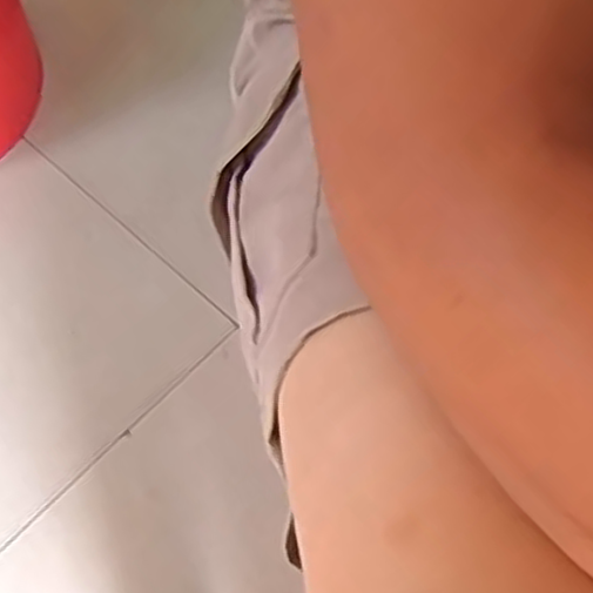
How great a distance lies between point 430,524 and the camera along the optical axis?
0.707ft

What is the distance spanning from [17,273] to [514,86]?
646 millimetres

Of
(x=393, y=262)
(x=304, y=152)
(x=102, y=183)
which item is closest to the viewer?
(x=393, y=262)

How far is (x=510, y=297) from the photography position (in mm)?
187

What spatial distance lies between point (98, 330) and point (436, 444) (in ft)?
1.904

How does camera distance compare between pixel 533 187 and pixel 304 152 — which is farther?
pixel 304 152

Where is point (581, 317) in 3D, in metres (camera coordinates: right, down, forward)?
(0.059, 0.005, 0.182)

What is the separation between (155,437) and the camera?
715mm

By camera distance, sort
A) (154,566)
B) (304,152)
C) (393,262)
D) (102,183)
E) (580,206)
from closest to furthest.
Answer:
(580,206) < (393,262) < (304,152) < (154,566) < (102,183)

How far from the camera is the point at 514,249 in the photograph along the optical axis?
186mm

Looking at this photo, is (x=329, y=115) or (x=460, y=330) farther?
(x=329, y=115)

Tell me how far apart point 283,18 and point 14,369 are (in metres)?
0.433

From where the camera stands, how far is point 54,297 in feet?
2.503

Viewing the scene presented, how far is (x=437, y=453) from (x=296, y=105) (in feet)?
0.665

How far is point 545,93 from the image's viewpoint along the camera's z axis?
18.9 centimetres

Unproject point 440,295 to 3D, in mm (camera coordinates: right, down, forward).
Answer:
(33, 0, 200)

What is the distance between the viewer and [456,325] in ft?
0.650

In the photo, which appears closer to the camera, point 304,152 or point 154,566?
point 304,152

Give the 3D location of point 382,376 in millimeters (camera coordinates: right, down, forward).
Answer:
(24, 23, 247)

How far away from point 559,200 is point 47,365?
62.4 centimetres

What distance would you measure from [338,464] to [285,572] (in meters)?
0.484

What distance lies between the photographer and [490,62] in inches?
7.33

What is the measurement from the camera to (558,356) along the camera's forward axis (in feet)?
0.600
